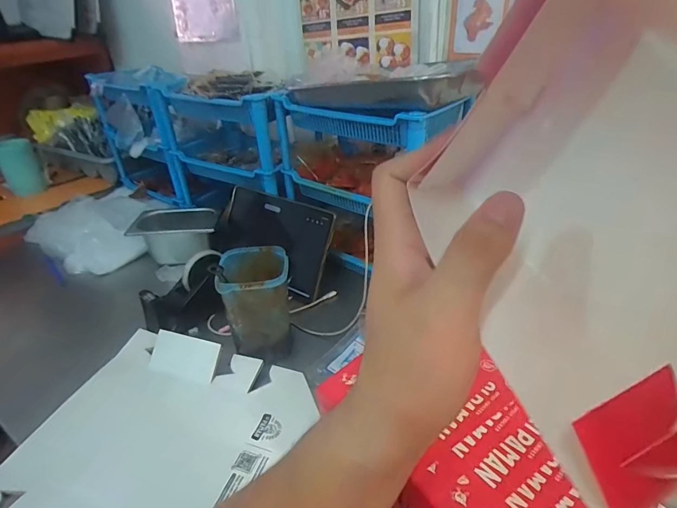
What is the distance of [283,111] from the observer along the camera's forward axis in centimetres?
70.6

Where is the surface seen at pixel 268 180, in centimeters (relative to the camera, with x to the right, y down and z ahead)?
(-13.6, -14.3, 77.7)

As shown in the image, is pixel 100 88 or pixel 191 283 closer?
pixel 191 283

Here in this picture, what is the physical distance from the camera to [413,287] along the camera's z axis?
18.0 cm

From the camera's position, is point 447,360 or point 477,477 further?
point 477,477

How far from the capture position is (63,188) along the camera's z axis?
1.306 meters

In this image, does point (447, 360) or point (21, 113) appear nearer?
point (447, 360)

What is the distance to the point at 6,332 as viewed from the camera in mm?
912

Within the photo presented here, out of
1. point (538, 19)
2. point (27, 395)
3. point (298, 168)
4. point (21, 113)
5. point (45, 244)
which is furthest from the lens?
point (21, 113)

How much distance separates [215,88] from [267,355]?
1.667ft

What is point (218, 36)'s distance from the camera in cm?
91.7

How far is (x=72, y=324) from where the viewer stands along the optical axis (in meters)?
1.013

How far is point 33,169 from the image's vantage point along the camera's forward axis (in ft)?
3.964

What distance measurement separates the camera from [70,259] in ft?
2.719

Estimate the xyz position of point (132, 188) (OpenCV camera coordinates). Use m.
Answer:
(-0.561, -0.180, 1.090)

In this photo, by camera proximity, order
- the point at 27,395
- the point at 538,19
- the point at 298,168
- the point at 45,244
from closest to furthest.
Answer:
the point at 538,19, the point at 298,168, the point at 45,244, the point at 27,395

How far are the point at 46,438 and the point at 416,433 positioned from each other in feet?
1.715

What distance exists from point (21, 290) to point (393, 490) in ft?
3.007

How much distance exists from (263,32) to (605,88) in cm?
81.5

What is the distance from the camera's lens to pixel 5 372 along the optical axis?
101.1 cm

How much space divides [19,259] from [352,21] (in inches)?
30.83

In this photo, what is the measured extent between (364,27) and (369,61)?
0.059 m

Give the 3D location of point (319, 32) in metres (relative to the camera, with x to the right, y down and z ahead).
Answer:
(-0.040, -0.456, 0.825)
